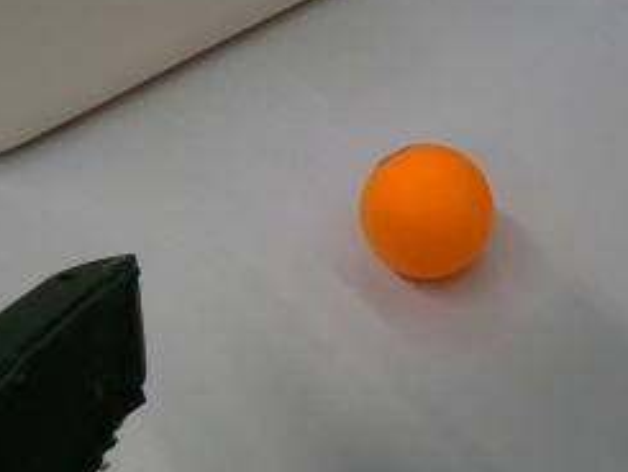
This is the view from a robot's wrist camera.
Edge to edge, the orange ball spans 39 millimetres.
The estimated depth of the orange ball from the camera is 154 millimetres.
